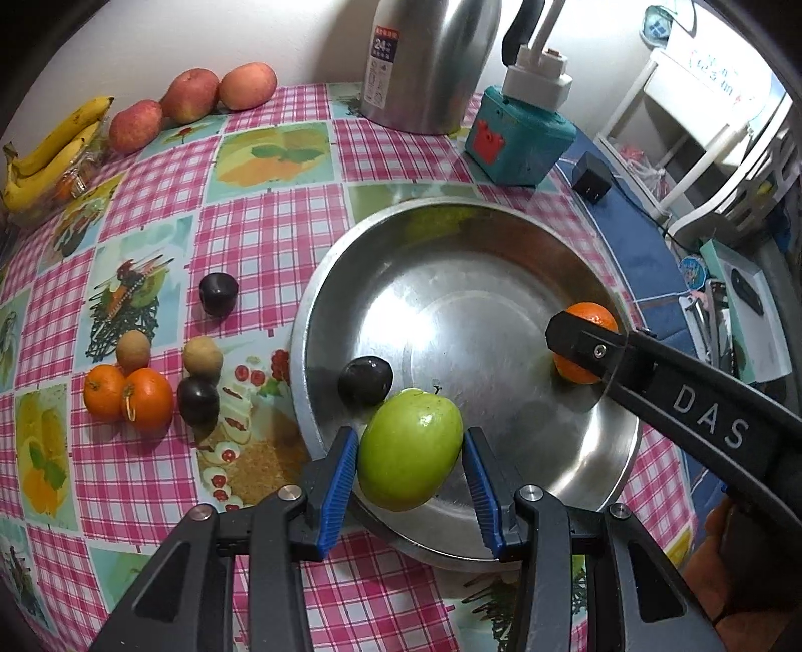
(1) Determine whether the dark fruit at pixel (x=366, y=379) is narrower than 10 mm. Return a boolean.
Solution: False
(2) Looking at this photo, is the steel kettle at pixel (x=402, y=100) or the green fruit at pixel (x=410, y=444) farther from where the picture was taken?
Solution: The steel kettle
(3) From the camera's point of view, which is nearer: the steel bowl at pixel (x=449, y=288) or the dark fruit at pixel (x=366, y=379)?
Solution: The dark fruit
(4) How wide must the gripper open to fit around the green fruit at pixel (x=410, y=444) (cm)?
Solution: 3.5 cm
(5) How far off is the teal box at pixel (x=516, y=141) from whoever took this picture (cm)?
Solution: 21.0 cm
